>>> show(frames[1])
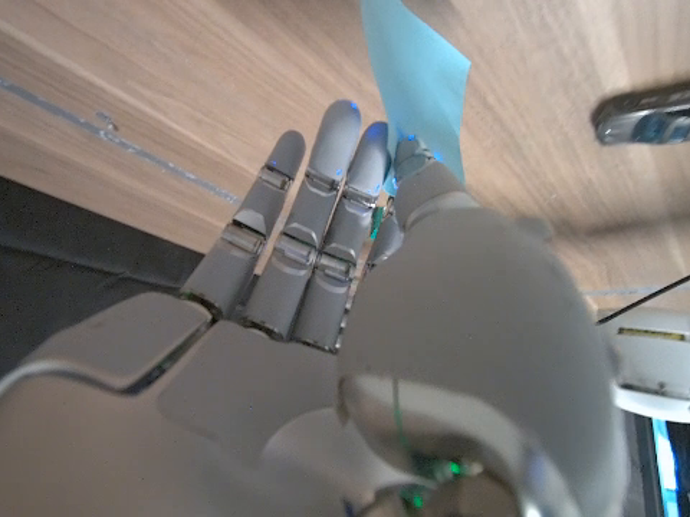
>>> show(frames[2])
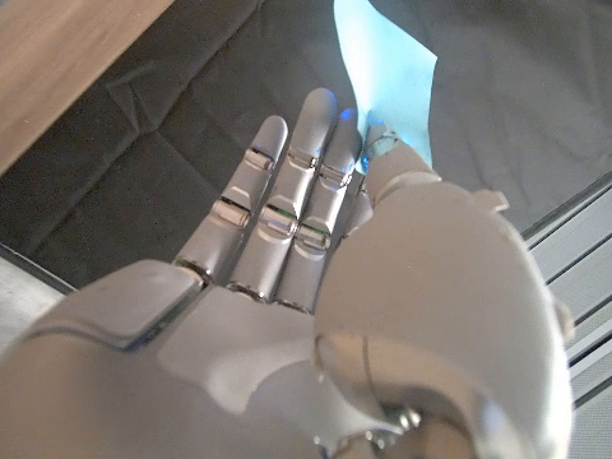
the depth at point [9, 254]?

22.4 inches

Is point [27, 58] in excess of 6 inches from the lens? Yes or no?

yes

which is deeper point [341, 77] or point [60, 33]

point [341, 77]

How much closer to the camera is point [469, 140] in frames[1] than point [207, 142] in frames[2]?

11.6 inches

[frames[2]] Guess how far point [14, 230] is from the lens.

22.0 inches

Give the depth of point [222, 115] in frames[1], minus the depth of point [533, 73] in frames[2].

-12.9 inches

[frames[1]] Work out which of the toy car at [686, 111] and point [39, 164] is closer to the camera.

the toy car at [686, 111]

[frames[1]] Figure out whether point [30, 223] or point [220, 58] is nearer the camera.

point [220, 58]

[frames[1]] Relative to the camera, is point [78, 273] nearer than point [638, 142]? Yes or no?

no

